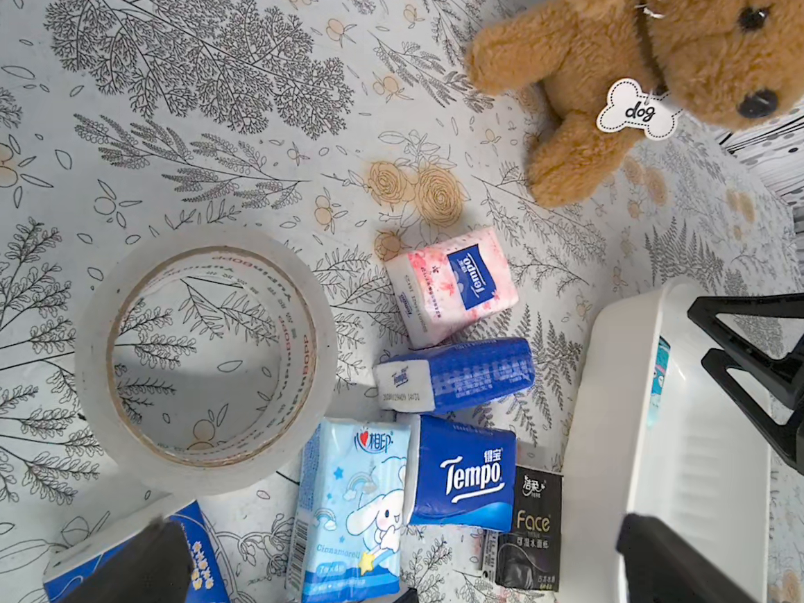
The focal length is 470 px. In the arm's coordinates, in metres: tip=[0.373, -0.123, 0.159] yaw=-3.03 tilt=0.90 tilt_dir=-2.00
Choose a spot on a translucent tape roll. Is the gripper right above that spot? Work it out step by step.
Translucent tape roll: at (208, 327)
Going straight down, the gripper lands at: (245, 478)
Gap right in the image ≈ -0.009 m
Gap up in the image ≈ 0.059 m
Image right, in the arm's axes = (cos(yaw), sin(yaw)) = (cos(-3.03), sin(-3.03)) = (-0.994, -0.111)
Image up, in the arm's axes = (-sin(yaw), cos(yaw)) = (0.111, -0.994)
Move = gap right × image right + gap up × image up = -0.009 × (-0.994, -0.111) + 0.059 × (0.111, -0.994) = (0.015, -0.058) m
Goal = tip + move = (0.373, -0.123) + (0.015, -0.058) = (0.388, -0.181) m
Distance to move = √(0.015² + (-0.058)²) = 0.060 m
Lined up (within 0.02 m)? 0.060 ≥ 0.02, so no
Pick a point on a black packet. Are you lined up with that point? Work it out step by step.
Black packet: at (522, 555)
Going straight down, the gripper lands at: (245, 478)
Gap right in the image ≈ 0.169 m
Gap up in the image ≈ -0.052 m
Image right, in the arm's axes = (cos(yaw), sin(yaw)) = (cos(-3.03), sin(-3.03)) = (-0.994, -0.111)
Image up, in the arm's axes = (-sin(yaw), cos(yaw)) = (0.111, -0.994)
Move = gap right × image right + gap up × image up = 0.169 × (-0.994, -0.111) + (-0.052) × (0.111, -0.994) = (-0.174, 0.033) m
Goal = tip + move = (0.373, -0.123) + (-0.174, 0.033) = (0.199, -0.090) m
Distance to move = √((-0.174)² + 0.033²) = 0.177 m
Lined up (within 0.02 m)? 0.177 ≥ 0.02, so no
